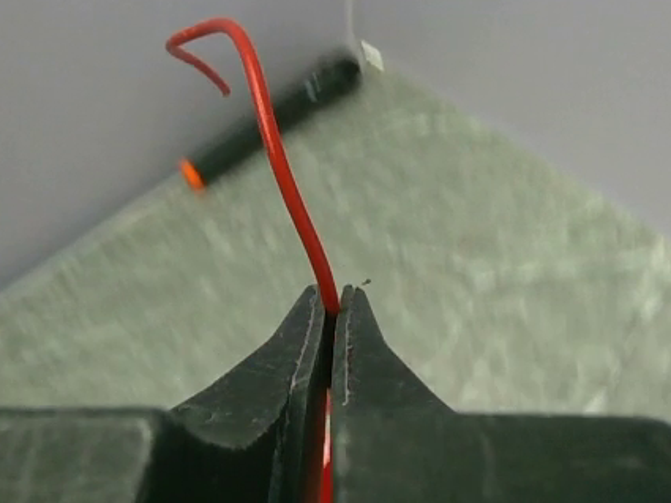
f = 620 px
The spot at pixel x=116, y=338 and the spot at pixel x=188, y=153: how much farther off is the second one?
14.4 centimeters

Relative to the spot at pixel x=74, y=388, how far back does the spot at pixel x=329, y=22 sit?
20.1 centimeters

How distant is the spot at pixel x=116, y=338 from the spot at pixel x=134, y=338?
1.9 centimeters

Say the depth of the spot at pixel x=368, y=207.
63.7 centimeters

